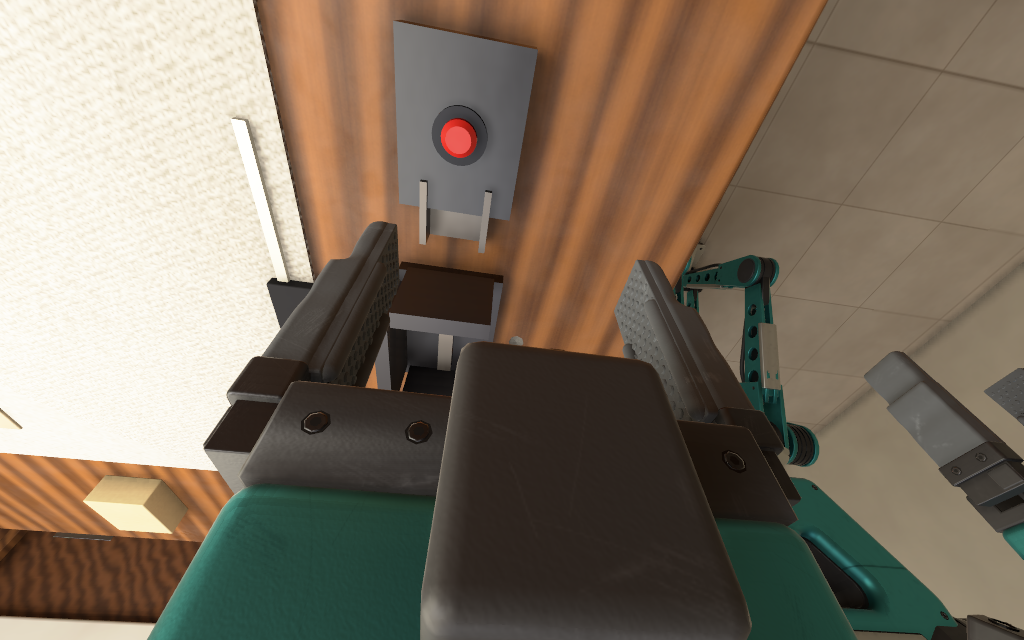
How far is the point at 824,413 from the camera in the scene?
1837 millimetres

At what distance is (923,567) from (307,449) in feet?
7.604

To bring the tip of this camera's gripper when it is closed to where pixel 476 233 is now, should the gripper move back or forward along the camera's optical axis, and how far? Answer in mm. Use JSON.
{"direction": "forward", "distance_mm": 217}

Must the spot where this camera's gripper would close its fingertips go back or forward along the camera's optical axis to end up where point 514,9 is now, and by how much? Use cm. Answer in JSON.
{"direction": "forward", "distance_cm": 11.0}

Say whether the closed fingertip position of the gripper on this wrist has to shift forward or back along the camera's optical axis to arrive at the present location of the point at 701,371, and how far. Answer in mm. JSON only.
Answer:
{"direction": "back", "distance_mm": 51}

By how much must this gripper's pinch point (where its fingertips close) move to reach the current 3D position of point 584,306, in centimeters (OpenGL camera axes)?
(8.3, -0.5, -28.1)

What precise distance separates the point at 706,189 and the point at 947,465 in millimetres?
254

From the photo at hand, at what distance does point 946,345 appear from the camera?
145.9 cm

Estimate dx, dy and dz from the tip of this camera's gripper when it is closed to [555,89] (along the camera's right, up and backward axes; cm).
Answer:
(3.3, 16.2, -14.1)

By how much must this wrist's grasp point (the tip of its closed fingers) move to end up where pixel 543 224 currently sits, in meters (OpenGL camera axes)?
(0.030, 0.074, -0.215)

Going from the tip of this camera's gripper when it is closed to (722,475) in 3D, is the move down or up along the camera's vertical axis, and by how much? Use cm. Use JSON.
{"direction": "down", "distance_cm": 5.0}

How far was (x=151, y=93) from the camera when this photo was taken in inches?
11.70

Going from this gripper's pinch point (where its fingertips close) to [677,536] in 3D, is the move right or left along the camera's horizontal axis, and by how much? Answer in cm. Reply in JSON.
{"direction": "right", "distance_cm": 1.6}

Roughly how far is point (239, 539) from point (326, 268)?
0.081m

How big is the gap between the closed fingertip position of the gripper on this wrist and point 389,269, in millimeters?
50

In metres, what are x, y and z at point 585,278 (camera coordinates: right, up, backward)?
(0.081, 0.046, -0.413)

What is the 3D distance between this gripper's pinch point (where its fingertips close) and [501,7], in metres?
0.229

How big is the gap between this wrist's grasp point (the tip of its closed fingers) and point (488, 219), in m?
0.198

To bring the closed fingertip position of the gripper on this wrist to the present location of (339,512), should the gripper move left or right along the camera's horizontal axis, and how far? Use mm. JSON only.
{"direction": "left", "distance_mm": 26}

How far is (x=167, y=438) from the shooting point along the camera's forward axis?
2.019ft
